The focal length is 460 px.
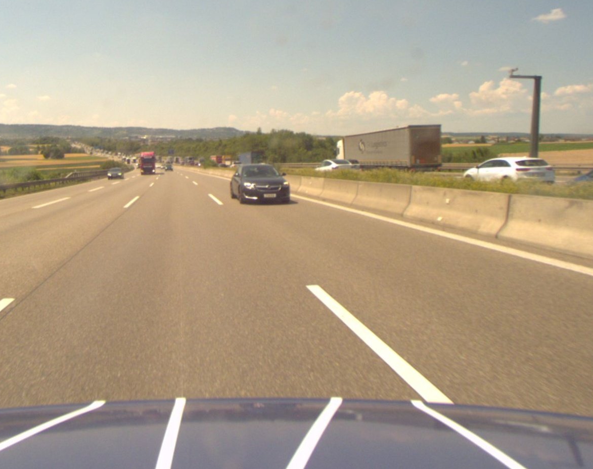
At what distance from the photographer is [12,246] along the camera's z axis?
8.89m

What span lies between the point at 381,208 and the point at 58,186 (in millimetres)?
29664

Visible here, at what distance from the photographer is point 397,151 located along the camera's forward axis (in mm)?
40359

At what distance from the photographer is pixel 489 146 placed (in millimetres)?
48927

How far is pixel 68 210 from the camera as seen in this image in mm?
16247

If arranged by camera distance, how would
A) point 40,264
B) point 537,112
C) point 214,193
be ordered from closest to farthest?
point 40,264
point 214,193
point 537,112

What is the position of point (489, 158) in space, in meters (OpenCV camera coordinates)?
(16.93, -7.41, 47.88)

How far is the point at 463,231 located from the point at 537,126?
115 ft

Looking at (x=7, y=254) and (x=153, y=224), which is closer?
(x=7, y=254)

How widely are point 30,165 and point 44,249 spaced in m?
37.9

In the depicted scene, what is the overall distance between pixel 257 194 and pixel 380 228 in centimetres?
921

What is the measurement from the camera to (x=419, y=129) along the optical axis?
37.7 m

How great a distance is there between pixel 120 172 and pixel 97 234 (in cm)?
4694

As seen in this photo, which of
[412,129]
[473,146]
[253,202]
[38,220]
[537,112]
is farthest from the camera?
[473,146]

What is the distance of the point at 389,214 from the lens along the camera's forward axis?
13.6 m

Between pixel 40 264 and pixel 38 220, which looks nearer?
pixel 40 264

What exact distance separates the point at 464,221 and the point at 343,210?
522 centimetres

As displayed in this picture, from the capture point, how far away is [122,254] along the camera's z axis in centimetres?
823

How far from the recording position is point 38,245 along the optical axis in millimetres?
9128

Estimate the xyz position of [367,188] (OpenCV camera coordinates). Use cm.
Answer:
(203, -146, 1529)

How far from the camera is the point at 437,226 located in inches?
448

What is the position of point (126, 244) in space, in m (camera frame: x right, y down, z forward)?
(-3.58, 0.25, 9.23)
